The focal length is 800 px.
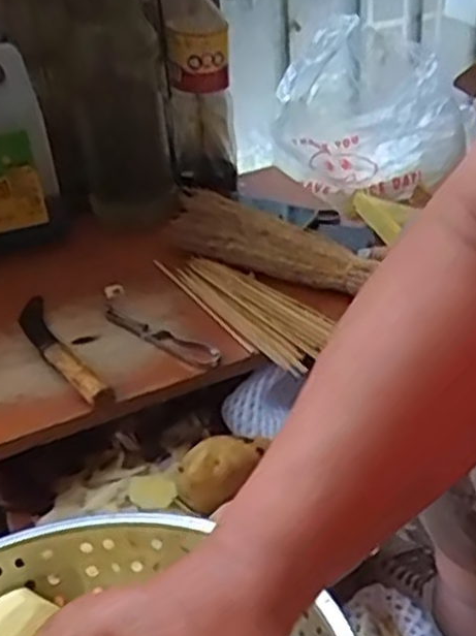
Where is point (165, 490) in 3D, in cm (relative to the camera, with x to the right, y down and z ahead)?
(-6.6, 15.9, 72.1)

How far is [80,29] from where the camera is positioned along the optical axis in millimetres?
942

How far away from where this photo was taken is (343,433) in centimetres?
31.6

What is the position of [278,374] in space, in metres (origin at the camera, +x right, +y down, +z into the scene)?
(0.041, 0.057, 0.797)

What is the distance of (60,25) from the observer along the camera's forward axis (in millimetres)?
1092

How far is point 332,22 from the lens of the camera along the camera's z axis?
120.9cm

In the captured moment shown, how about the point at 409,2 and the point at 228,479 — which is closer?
the point at 228,479

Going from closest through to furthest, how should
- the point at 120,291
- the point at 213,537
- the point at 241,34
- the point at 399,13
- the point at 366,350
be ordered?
the point at 213,537 < the point at 366,350 < the point at 120,291 < the point at 241,34 < the point at 399,13

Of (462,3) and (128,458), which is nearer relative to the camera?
(128,458)

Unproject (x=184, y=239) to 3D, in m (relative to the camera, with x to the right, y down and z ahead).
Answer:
(-0.061, -0.089, 0.928)

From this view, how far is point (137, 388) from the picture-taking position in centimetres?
75.8

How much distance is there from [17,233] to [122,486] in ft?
1.25

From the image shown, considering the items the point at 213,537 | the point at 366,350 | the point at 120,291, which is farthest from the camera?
the point at 120,291

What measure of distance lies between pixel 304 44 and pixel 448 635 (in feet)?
2.88

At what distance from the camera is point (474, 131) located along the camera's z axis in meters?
1.34

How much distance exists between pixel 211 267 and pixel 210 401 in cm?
16.8

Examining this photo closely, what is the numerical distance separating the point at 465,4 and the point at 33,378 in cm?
90.0

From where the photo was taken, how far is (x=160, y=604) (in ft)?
0.89

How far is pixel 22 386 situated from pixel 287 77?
26.18 inches

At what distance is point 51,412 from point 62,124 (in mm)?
428

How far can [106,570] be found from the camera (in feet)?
1.77

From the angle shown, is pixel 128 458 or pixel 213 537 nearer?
pixel 213 537

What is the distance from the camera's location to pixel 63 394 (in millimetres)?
745
